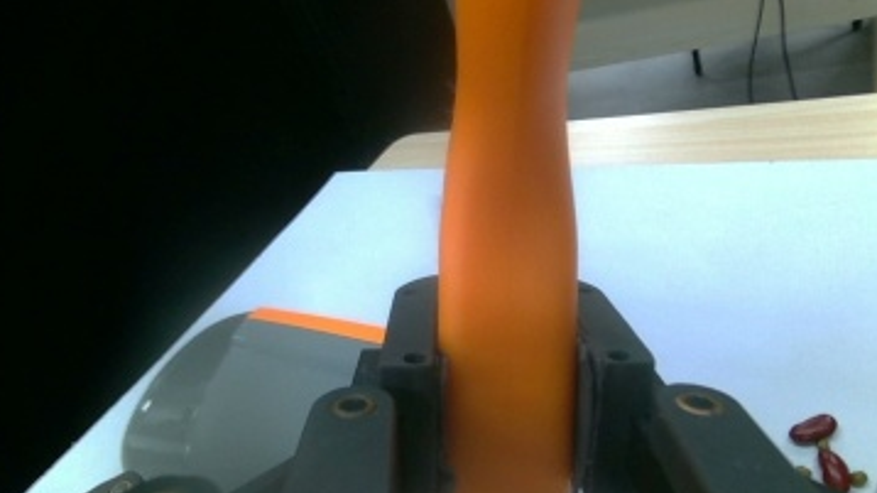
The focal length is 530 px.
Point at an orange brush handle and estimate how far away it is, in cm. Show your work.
Pixel: (508, 214)
Edges: (442, 288), (574, 289)
Apparent span = √((574 - 442)² + (289 - 288)²) = 132 px
True span ≈ 2.1 cm
Distance = focal length · true span / apparent span = 530 · 2.1 / 132 = 8.4 cm
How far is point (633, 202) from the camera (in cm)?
34.0
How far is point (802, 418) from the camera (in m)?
0.208
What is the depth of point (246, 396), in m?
0.353
